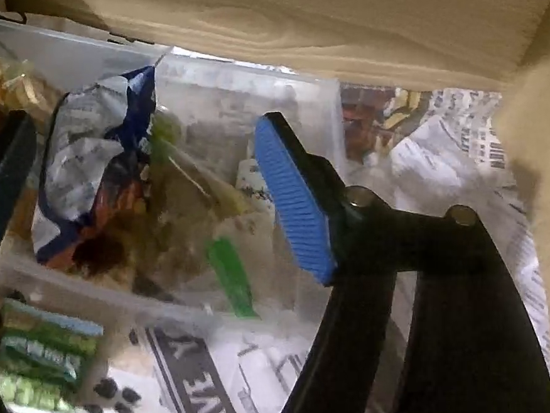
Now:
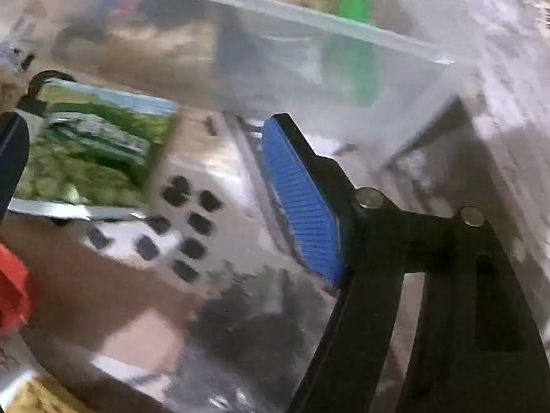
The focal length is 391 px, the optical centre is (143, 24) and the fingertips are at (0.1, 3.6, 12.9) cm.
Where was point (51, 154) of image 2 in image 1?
[6, 371]
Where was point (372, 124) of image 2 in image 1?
[270, 340]
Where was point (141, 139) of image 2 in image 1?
[75, 356]
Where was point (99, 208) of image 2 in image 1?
[43, 411]
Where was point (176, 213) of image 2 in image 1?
[106, 402]
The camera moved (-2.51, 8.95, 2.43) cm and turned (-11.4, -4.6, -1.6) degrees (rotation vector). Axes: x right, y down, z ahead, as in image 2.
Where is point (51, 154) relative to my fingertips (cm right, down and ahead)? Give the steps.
Match in image 1: (6, 371)
Lens distortion: too large to triangulate
Depth by eye: about 13.2 cm
Right of the camera: about -3.3 cm
Down from the camera: about 4.7 cm
Offset = (right, down, depth) - fingertips = (-3.3, 4.7, 13.2) - (0.1, 3.6, 12.9) = (-3.4, 1.1, 0.3) cm
Between the fingers? maybe
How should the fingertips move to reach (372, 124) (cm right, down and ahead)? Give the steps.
Match in image 1: (270, 340)
Lens distortion: too large to triangulate
Depth by eye: about 13.9 cm
Right of the camera: about 9.6 cm
Down from the camera: about 4.1 cm
Offset = (right, down, depth) - fingertips = (9.6, 4.1, 13.9) - (0.1, 3.6, 12.9) = (9.5, 0.5, 1.0) cm
Between the fingers? no
